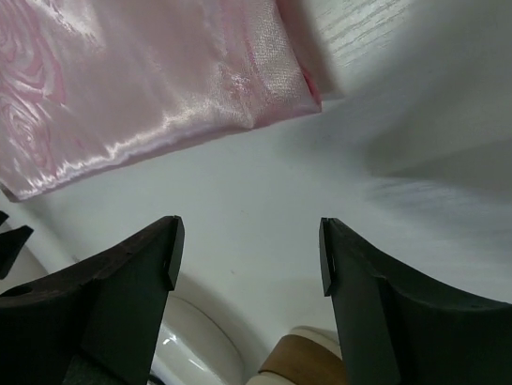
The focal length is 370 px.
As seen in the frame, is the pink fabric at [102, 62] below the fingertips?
No.

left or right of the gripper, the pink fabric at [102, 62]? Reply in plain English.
From what I can see, left.

